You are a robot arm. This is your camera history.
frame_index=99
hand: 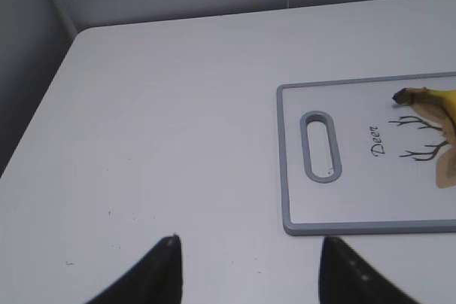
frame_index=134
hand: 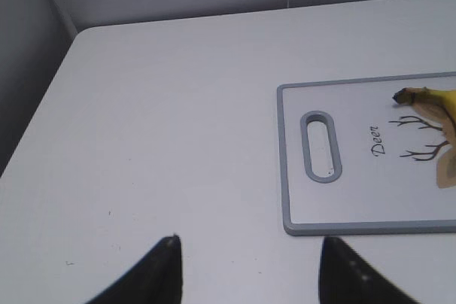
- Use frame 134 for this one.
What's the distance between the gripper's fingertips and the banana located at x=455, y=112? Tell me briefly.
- Around 38.9cm to the banana located at x=455, y=112.
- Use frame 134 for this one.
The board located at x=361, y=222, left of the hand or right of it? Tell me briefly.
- Right, judging by the image.
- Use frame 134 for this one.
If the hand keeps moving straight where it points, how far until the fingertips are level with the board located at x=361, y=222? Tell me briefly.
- About 21.8cm.
